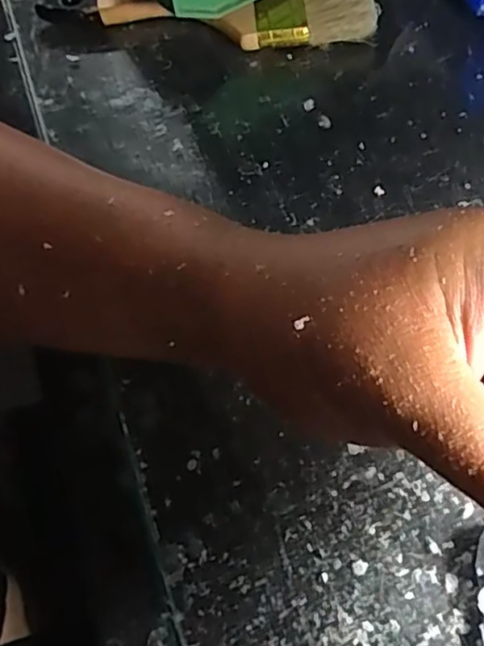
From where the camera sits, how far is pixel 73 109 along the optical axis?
40.9 cm

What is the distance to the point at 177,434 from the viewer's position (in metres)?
0.31

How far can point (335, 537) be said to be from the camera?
0.929 feet

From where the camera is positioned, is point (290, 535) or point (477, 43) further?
point (477, 43)

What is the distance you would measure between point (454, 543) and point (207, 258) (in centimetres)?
17.2

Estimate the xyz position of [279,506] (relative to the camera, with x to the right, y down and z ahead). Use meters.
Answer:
(0.019, 0.083, 0.292)

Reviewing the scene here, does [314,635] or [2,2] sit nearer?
[314,635]

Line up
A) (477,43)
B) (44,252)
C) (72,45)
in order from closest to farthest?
(44,252), (477,43), (72,45)

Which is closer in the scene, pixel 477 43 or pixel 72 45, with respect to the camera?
pixel 477 43

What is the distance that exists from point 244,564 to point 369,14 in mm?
336

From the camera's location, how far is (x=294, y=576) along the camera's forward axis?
27.9 centimetres

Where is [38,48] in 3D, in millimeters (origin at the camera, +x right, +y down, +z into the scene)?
(-134, -186, 435)

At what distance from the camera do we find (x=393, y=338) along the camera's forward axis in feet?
0.54

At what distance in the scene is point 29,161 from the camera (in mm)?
278

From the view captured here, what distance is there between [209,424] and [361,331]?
16.0cm

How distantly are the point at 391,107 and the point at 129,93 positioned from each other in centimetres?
16.8

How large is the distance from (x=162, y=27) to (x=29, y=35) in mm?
90

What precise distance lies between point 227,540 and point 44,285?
5.38 inches

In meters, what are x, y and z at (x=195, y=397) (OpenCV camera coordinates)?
(-0.021, 0.036, 0.322)

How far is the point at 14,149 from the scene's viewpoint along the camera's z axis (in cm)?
28.6

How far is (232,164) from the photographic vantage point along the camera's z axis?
0.38 meters

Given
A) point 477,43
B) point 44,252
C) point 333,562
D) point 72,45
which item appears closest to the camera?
point 44,252

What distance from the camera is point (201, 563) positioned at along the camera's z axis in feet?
0.94
